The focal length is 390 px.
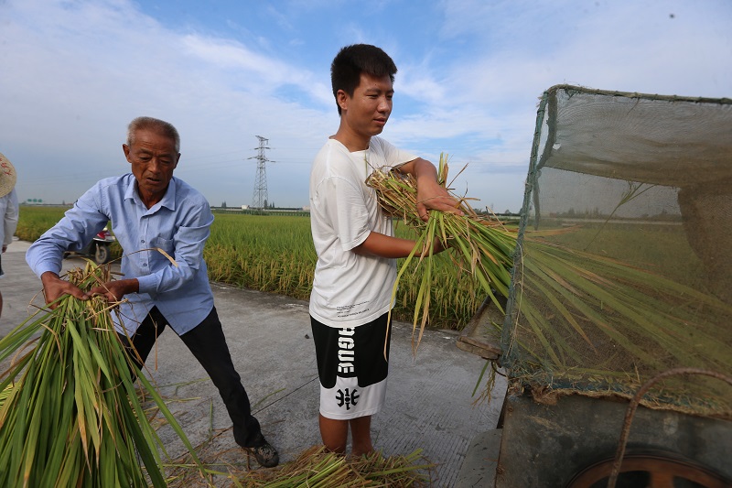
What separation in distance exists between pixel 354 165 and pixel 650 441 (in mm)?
1124

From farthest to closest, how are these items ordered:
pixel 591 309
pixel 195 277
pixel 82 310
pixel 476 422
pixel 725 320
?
pixel 476 422 > pixel 195 277 > pixel 82 310 > pixel 591 309 > pixel 725 320

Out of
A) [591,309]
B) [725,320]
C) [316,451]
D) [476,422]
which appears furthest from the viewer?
[476,422]

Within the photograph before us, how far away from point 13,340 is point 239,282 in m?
4.64

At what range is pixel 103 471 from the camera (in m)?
1.09

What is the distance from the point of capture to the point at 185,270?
1739 mm

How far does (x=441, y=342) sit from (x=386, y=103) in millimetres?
2614

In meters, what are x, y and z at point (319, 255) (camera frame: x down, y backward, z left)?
(0.05, -1.54, 0.18)

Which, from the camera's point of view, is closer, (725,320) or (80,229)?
(725,320)

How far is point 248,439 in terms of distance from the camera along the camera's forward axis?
1.91 m

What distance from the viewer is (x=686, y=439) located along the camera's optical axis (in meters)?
0.87

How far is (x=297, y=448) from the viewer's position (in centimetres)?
207

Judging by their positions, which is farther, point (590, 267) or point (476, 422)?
point (476, 422)

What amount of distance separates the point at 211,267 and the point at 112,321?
507 centimetres

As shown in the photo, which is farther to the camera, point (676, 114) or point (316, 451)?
point (316, 451)

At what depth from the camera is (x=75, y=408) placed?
3.80 feet

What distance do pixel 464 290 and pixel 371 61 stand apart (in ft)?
9.71

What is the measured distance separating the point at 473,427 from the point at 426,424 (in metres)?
0.27

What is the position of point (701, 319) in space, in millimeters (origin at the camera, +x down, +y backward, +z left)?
(163, -846, -719)

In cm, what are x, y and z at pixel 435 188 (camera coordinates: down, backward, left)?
(-19, -136, -24)

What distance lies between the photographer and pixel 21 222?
13312mm

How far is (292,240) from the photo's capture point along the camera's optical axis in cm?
649

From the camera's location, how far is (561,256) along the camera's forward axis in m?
1.03
